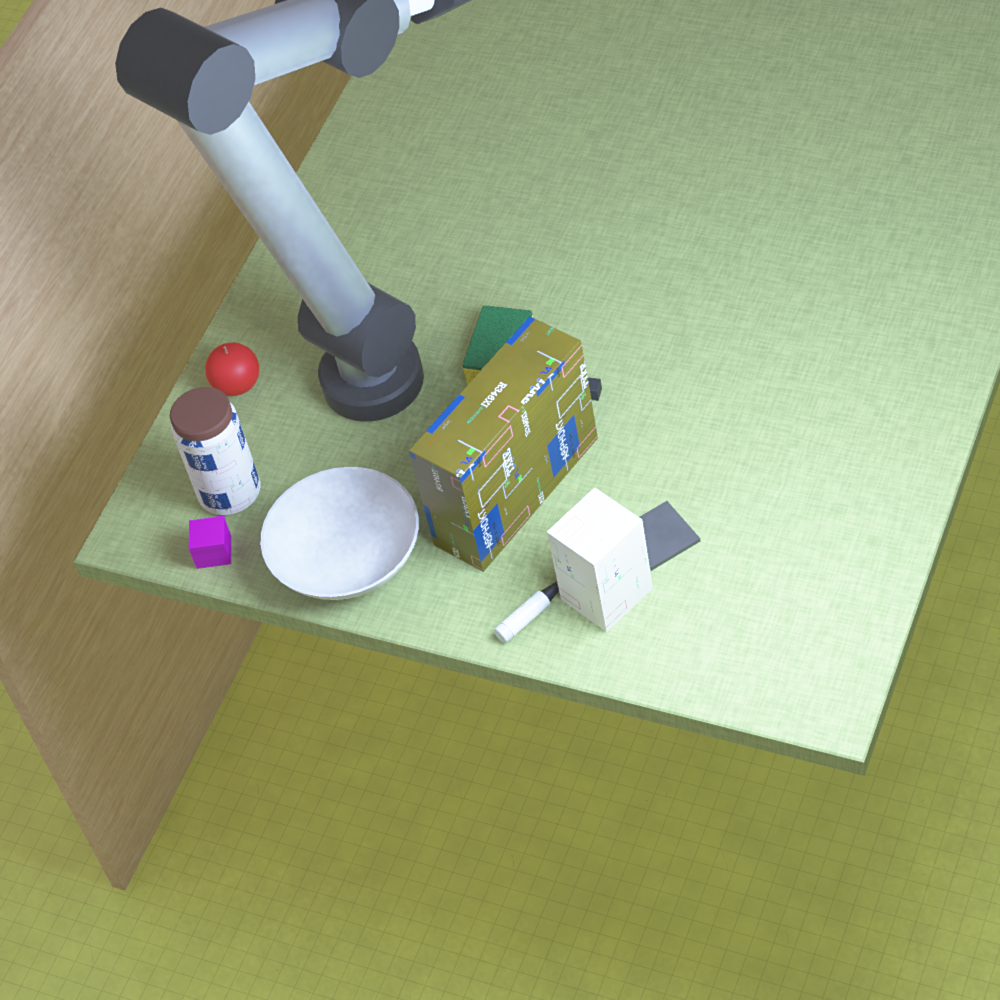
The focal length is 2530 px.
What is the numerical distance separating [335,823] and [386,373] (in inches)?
36.61

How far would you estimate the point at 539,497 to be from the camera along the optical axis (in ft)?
8.917

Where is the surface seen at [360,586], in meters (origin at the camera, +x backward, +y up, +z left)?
(-2.689, -0.092, 0.148)

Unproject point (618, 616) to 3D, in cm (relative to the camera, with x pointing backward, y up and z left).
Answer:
(-261.8, -12.1, -12.3)

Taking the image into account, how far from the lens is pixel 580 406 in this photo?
2706 mm

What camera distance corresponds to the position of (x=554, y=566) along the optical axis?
2602mm

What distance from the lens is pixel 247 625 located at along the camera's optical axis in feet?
12.056

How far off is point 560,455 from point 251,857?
1025mm

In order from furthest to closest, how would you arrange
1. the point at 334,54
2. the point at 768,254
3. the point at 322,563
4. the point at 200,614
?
the point at 200,614 → the point at 768,254 → the point at 322,563 → the point at 334,54

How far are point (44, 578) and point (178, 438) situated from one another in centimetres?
47.4

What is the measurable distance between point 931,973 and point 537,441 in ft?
3.366

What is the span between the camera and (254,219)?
8.325ft

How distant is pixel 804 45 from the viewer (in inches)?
122.02

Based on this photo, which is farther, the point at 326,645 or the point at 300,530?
the point at 326,645

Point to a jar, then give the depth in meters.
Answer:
(214, 450), 2.686 meters

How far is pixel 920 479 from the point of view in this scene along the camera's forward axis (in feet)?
8.792

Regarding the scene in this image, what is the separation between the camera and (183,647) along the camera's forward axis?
3489 mm

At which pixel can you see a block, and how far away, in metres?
(210, 542), 2.712 metres
